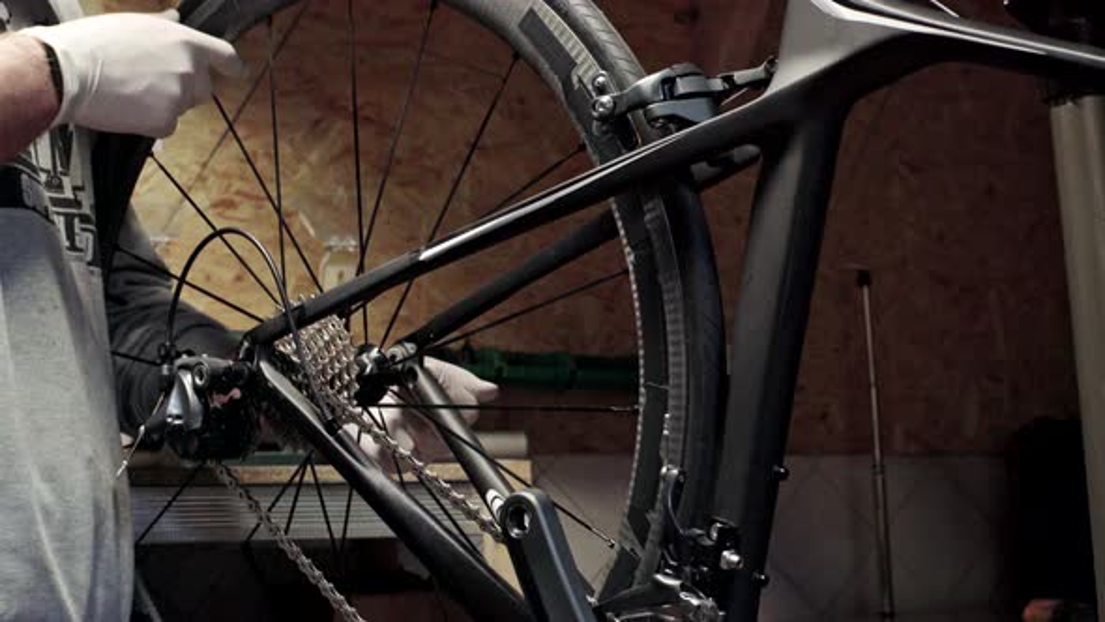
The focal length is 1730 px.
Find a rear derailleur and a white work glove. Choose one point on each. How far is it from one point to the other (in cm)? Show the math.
Rear derailleur: pixel (203, 409), depth ≈ 147.2 cm
White work glove: pixel (133, 70), depth ≈ 137.8 cm
Gap in the image plane ≈ 27.8 cm
Depth gap = 147.2 - 137.8 = 9.4 cm
Total distance = √(gap in the image plane² + depth gap²) = √(27.8² + 9.4²) = 29.3 cm
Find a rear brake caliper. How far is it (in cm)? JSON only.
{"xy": [678, 94], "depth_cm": 122.5}
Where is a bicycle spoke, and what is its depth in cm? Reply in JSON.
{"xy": [456, 186], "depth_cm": 161.7}
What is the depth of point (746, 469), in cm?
117.9
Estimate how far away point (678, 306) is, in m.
1.236
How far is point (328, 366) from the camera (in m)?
1.472
